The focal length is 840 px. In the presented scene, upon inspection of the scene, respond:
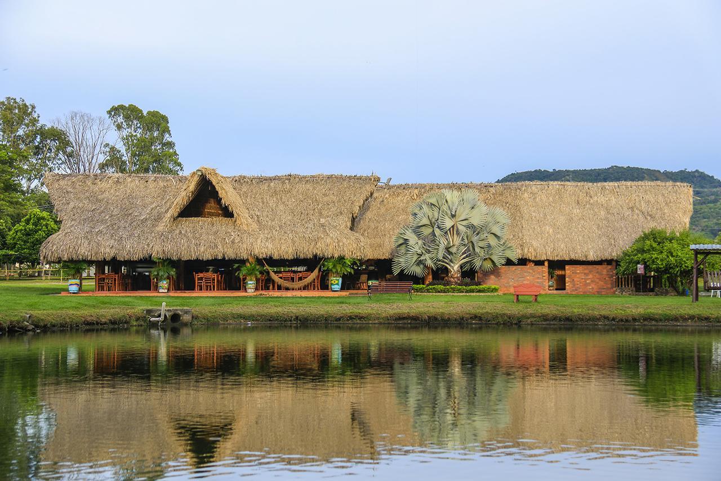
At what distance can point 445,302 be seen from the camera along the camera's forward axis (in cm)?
2911

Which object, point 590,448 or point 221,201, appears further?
point 221,201

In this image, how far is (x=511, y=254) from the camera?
35906 millimetres

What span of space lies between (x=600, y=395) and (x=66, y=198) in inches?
1121

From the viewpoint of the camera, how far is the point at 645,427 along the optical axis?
42.5 ft

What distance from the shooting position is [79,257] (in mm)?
33781

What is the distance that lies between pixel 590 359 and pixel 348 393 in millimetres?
6904

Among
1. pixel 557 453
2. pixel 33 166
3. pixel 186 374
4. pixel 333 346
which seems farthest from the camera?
pixel 33 166

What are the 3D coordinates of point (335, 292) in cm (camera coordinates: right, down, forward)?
(-102, 217, 3497)

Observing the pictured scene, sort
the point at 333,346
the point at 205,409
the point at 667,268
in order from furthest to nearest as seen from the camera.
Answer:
the point at 667,268
the point at 333,346
the point at 205,409

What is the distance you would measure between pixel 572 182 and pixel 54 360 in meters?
28.2

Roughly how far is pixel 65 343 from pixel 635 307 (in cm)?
1753

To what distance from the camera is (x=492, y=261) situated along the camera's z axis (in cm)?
3634

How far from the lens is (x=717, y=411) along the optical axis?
1399cm

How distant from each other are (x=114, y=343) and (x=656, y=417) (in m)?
14.5

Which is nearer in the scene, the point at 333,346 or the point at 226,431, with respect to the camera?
the point at 226,431

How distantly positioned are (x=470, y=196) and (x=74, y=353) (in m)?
20.0

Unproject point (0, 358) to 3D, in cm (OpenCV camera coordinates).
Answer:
(-831, 273, 1942)

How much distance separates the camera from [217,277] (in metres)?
35.9

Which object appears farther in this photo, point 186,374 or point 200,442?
point 186,374

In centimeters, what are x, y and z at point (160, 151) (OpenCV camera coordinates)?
(-1666, -740, 7012)

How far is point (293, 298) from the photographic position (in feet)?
105

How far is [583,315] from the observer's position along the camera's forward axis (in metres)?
26.8
